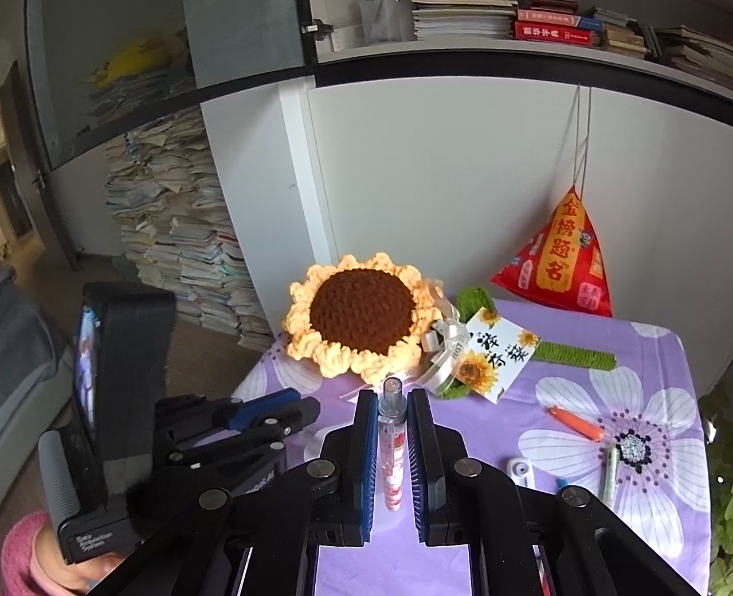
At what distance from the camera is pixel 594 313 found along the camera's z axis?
451mm

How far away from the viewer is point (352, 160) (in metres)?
0.675

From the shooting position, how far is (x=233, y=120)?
639mm

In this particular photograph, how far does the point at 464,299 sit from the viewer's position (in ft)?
1.502

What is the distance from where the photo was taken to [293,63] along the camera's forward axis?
22.14 inches

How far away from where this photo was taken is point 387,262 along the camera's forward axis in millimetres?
507

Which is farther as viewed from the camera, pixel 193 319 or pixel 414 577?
pixel 193 319

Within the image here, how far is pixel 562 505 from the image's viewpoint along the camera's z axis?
5.9cm

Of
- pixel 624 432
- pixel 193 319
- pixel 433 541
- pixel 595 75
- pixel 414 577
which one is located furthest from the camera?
pixel 193 319

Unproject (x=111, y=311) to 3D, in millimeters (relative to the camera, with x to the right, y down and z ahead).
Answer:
(-82, 3, 91)

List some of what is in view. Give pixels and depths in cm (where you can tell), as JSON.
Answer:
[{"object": "orange pen", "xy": [575, 424], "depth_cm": 30.9}, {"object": "clear pen", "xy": [392, 467]}, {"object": "purple-clothed table", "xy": [394, 593], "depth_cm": 21.9}, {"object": "crochet sunflower", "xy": [363, 321], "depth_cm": 40.5}, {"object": "green pen", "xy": [610, 476], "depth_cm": 25.2}, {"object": "white correction tape", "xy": [521, 471], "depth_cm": 27.4}]

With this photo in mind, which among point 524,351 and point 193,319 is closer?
point 524,351

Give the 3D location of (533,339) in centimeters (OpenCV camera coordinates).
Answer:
(19.7, 4.9, 38.4)

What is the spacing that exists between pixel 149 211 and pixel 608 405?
4.674ft

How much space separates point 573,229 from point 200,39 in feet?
2.698

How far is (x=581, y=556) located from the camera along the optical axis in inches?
1.69

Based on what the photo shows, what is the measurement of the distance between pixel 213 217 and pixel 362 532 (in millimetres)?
1063

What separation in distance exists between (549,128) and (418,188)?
0.909 ft
